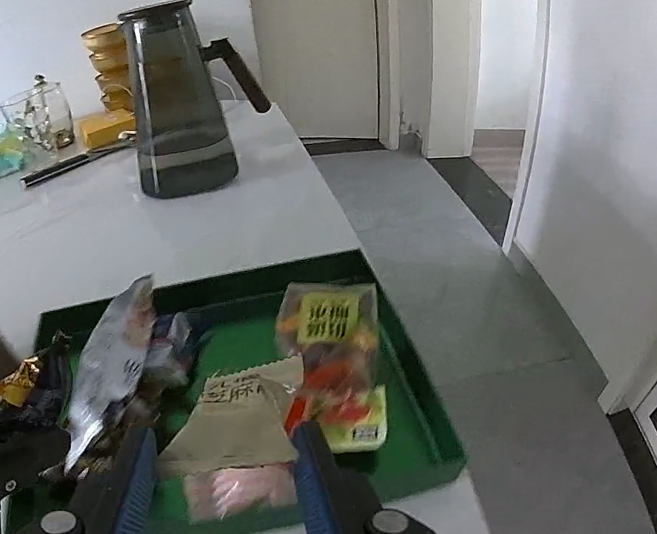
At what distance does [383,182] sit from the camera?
2.18m

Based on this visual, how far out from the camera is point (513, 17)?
207.9 cm

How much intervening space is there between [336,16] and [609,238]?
165.4cm

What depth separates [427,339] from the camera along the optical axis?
55.58 inches

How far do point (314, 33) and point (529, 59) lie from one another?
1223 millimetres

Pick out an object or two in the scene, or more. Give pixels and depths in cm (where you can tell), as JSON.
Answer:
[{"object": "silver-blue packet", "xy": [114, 370], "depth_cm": 27.2}, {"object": "pink snack", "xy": [237, 489], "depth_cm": 25.2}, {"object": "beige snack packet", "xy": [237, 430], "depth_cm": 12.2}, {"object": "glass jar", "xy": [39, 121]}, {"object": "dark glass kettle", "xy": [181, 102]}, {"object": "white table", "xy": [237, 229], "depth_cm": 51.0}]

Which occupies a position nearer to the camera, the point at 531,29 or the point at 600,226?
the point at 600,226

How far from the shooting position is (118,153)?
2.280 feet

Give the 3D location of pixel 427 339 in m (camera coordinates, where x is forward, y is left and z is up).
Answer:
(1.411, -0.315, -0.220)

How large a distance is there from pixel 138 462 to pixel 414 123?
250.9cm

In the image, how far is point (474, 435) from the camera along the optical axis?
114.7cm

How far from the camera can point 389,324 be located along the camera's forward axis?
369mm

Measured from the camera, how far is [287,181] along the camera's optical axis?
0.59 meters

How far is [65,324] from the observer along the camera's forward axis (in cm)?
36.6

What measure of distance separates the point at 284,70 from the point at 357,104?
44.9 centimetres

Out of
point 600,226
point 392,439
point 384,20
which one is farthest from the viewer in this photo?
point 384,20

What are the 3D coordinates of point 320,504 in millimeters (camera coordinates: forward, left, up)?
(82, 0, -46)
